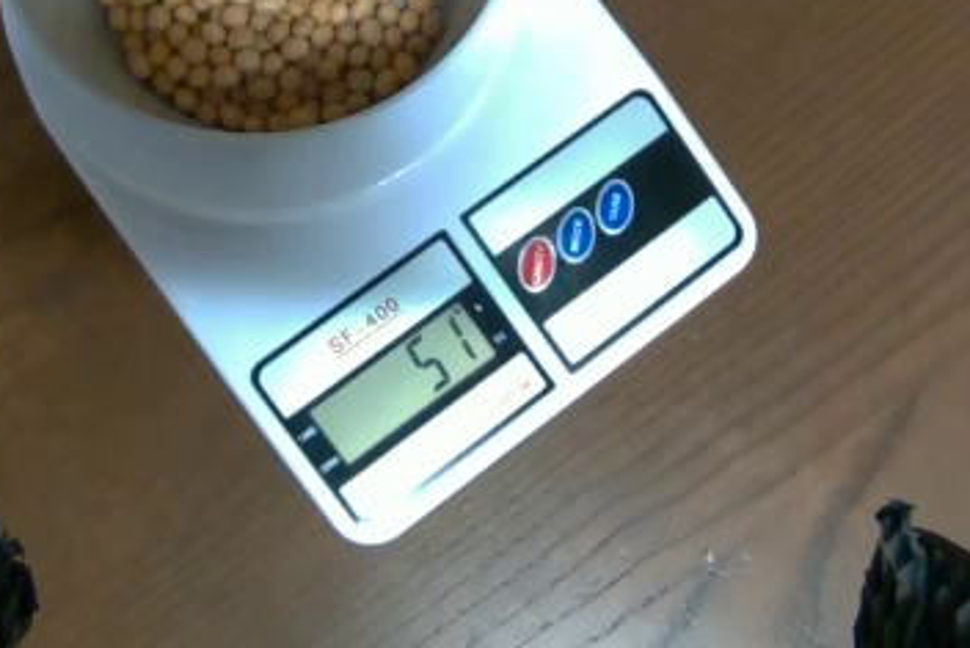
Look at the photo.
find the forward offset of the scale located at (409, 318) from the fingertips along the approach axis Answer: 147 mm
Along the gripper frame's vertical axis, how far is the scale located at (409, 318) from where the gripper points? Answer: down 51 mm
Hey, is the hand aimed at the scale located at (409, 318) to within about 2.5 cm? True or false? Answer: false
